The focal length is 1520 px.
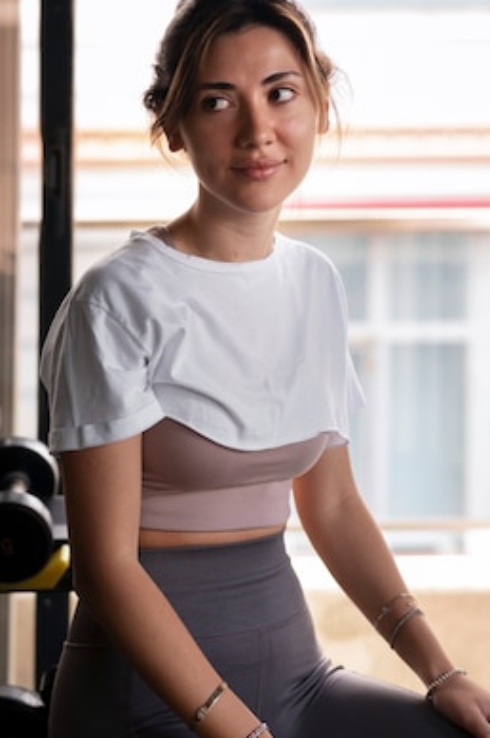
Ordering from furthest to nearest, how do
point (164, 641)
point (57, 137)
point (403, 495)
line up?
1. point (403, 495)
2. point (57, 137)
3. point (164, 641)

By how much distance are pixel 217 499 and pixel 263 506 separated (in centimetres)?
5

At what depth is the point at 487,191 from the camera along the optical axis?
266 cm

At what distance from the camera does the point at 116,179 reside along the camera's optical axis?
254cm

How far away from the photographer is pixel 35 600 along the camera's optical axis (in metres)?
2.50

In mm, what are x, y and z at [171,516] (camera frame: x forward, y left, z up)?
(1471, 71, -142)

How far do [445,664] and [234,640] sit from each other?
0.22m

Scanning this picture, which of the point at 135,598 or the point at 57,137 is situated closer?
the point at 135,598

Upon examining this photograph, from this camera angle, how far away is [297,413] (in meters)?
1.54

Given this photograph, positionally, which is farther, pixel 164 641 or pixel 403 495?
pixel 403 495

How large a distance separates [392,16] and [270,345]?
3.90 ft

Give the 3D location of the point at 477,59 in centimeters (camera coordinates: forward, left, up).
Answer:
(257, -40, 52)

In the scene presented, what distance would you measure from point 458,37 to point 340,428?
3.86ft

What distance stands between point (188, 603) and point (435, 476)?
139 centimetres

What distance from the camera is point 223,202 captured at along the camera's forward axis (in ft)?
4.95

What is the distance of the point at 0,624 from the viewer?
2.55 metres

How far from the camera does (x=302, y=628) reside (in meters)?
1.53

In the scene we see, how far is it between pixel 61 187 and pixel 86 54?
0.26 m

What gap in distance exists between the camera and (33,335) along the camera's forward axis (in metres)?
2.51

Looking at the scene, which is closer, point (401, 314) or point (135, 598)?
point (135, 598)

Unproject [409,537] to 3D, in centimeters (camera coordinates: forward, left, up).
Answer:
(282, -31, -31)

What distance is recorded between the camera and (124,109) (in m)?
2.52

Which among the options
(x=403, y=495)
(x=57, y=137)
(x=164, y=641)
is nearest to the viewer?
(x=164, y=641)
